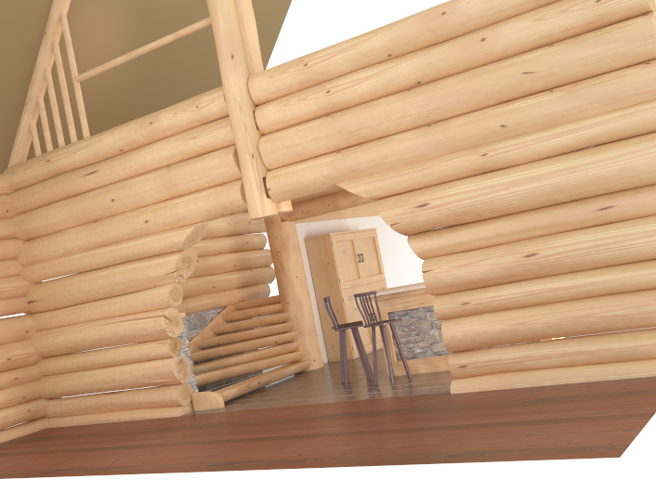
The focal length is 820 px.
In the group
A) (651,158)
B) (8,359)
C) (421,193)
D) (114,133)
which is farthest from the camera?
(8,359)

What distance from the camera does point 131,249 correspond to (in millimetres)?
12490

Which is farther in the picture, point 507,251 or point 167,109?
point 167,109

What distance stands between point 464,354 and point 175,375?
4.61m

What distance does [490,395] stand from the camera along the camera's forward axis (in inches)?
360

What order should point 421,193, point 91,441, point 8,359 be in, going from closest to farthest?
1. point 421,193
2. point 91,441
3. point 8,359

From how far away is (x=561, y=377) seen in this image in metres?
9.04

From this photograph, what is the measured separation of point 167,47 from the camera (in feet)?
51.2

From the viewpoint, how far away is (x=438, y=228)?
10.0 m

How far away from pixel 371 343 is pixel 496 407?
772cm

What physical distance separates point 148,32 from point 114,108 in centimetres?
150

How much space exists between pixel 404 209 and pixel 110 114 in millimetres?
7595

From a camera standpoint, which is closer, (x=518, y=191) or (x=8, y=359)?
(x=518, y=191)

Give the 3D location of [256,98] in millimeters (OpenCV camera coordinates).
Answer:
(-955, -1972, 11122)

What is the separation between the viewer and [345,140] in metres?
10.4

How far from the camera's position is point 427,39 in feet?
32.1

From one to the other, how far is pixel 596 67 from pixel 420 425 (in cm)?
416

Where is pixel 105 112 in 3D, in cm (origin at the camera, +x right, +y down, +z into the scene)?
(-410, -245, 1518)

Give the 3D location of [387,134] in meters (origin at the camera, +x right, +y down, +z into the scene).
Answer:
(0.73, -1.37, 10.17)

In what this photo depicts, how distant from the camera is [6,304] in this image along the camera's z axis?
1361 cm

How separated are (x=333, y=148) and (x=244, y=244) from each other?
5.97 m

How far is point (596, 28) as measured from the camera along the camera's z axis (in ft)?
29.1

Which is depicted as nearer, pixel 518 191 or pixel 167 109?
pixel 518 191
